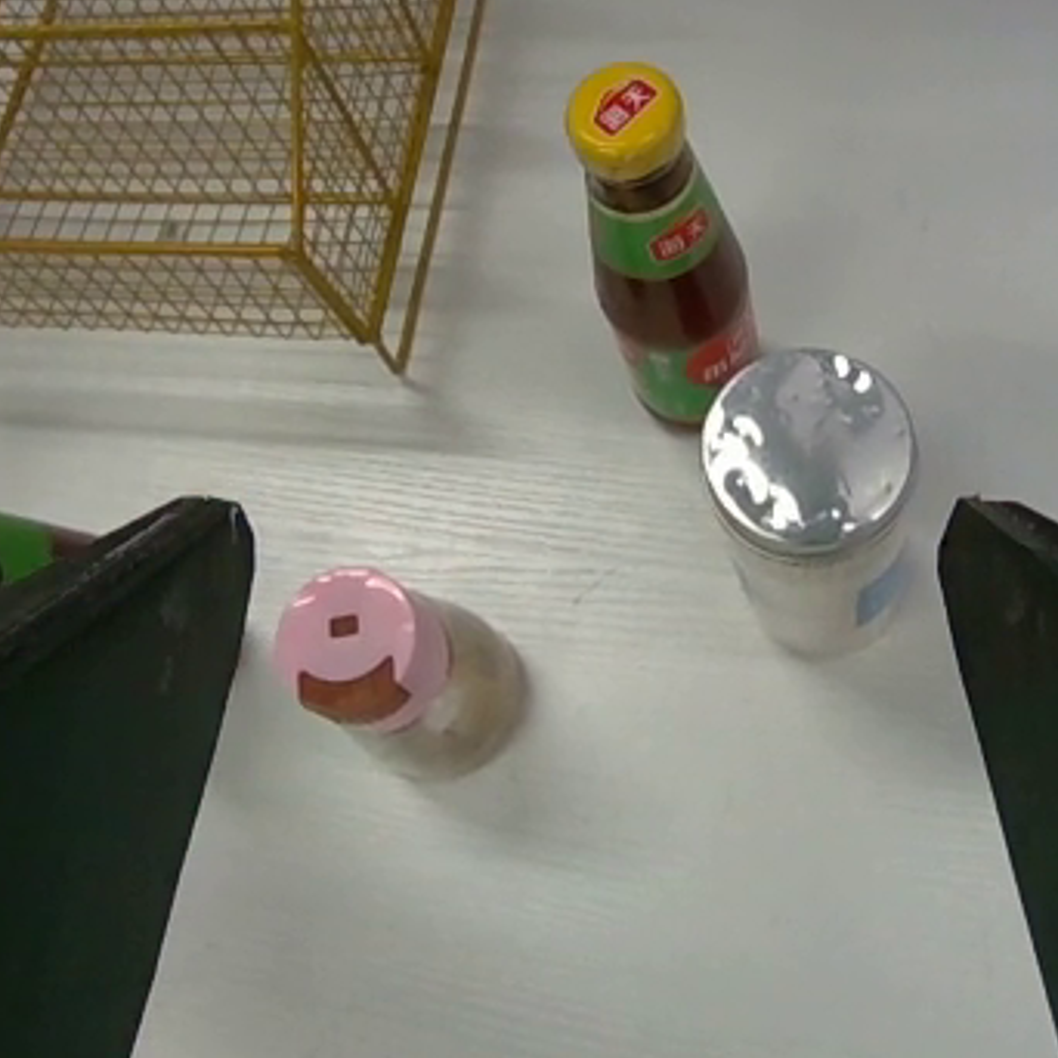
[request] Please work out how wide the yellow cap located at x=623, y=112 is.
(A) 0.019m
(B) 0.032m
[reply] B
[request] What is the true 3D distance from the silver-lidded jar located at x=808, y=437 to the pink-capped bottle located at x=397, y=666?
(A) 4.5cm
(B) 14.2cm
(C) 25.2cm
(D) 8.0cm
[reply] B
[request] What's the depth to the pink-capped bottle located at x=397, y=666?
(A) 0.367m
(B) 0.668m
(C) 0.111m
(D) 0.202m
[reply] A
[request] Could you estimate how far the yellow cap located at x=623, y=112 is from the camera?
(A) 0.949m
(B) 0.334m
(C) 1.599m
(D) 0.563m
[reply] B
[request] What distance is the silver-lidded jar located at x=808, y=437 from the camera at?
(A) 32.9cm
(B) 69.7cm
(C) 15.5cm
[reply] A
